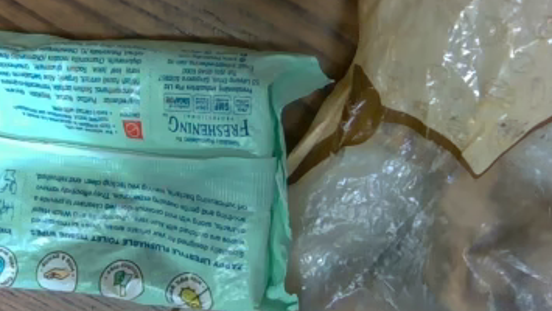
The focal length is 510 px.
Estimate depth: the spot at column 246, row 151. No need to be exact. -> Approximately 12 cm.
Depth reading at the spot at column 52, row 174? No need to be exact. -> Approximately 13 cm.
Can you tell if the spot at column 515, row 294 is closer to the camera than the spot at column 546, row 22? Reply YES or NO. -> NO.
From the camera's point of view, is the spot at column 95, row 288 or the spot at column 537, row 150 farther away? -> The spot at column 95, row 288.
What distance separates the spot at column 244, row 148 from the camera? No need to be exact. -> Approximately 12 cm.
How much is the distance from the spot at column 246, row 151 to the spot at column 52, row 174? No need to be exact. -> Approximately 5 cm.
